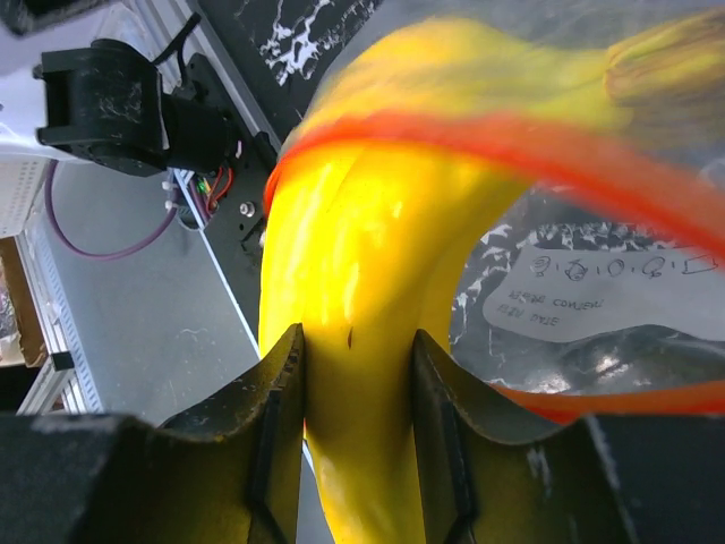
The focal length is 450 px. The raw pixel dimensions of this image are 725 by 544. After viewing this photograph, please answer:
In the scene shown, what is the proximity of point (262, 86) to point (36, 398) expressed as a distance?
2.082ft

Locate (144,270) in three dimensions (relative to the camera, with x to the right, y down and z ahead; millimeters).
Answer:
(-270, -8, 535)

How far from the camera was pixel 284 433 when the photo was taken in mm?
89

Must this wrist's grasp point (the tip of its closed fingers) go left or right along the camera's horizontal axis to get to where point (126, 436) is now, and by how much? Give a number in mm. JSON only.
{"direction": "left", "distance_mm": 19}

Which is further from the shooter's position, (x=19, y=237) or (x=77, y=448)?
(x=19, y=237)

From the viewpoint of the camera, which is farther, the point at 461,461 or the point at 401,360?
the point at 401,360

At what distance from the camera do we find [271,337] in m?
0.140

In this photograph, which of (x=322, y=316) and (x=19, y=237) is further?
(x=19, y=237)

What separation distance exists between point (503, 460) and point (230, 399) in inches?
2.17

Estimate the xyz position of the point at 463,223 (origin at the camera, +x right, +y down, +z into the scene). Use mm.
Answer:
(26, -14, 121)

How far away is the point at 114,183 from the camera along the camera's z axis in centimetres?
57.0

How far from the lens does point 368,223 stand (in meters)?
0.116

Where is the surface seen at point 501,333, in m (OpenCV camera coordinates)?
(0.086, 0.036, 0.284)

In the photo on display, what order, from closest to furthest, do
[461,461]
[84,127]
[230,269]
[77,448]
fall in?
[77,448] → [461,461] → [84,127] → [230,269]

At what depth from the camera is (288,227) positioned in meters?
0.134

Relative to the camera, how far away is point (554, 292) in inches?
10.38

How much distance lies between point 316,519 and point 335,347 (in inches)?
13.05

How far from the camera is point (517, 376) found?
27.9 cm

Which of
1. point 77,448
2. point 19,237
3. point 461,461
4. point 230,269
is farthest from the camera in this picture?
point 19,237

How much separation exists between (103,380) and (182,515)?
665 millimetres

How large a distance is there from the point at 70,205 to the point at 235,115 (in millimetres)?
400

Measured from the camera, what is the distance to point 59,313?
0.692 meters

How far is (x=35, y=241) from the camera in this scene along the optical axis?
0.741 meters

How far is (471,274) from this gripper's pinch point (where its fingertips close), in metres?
0.162

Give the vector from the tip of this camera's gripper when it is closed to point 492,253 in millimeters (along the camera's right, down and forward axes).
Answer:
(82, -35, 136)

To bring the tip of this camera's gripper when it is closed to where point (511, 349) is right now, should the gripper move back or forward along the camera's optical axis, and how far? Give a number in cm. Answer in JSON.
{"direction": "forward", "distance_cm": 13.1}

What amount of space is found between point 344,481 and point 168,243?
45.0 centimetres
